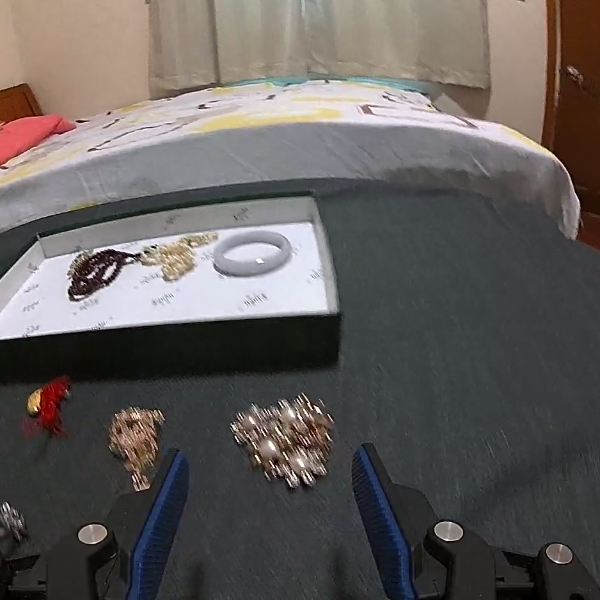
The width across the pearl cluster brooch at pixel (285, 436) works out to 0.05 m.
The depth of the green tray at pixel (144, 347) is 0.23 m.
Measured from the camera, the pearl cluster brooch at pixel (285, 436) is 0.19 m away.
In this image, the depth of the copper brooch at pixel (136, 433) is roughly 0.20 m.
